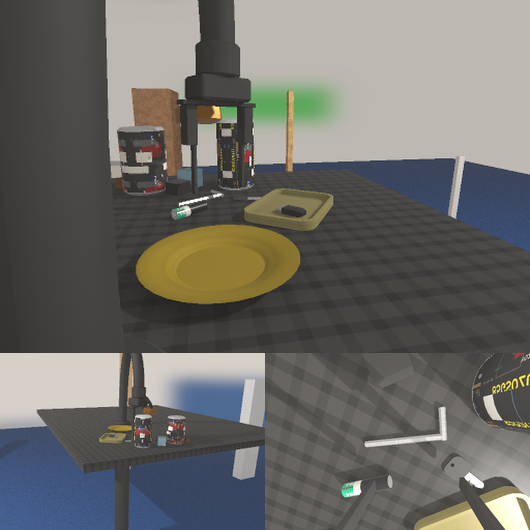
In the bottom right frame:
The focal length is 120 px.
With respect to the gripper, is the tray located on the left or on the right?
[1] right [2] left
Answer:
1
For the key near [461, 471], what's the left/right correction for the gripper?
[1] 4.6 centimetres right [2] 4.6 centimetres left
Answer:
1
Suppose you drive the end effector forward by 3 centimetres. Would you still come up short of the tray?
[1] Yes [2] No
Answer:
2
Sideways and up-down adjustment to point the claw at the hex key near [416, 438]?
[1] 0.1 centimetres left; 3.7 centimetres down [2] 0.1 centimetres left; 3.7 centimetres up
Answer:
2
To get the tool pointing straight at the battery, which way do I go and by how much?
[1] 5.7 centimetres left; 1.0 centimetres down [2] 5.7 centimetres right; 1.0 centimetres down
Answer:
1
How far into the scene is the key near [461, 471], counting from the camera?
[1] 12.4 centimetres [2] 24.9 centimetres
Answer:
1
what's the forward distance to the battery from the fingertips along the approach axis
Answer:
1.3 centimetres
